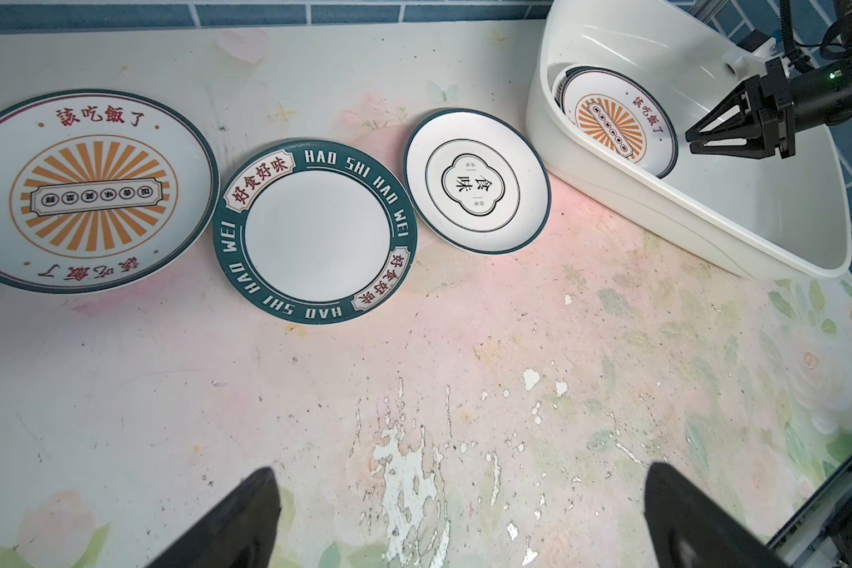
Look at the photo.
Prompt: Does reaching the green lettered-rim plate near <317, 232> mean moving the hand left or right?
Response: Hmm, left.

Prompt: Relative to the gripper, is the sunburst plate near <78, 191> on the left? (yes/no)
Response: Yes

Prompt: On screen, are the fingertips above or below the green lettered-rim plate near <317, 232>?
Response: The fingertips appear below the green lettered-rim plate near <317, 232> in the picture.

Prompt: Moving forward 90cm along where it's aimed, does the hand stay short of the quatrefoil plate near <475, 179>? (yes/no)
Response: No

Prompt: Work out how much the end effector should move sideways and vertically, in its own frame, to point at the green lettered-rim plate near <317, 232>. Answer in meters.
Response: It's 0.141m left and 0.058m down in the gripper's frame.

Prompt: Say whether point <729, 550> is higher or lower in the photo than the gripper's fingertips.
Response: Point <729, 550> is lower in the photo.

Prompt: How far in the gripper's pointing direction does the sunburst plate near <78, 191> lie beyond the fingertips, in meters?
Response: 0.241m forward.

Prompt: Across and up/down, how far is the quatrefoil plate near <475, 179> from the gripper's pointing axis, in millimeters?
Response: The sideways and vertical offset from the gripper's axis to the quatrefoil plate near <475, 179> is 16mm right and 37mm down.

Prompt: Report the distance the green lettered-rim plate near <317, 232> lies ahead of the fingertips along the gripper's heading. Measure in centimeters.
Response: Close to 27.3cm.

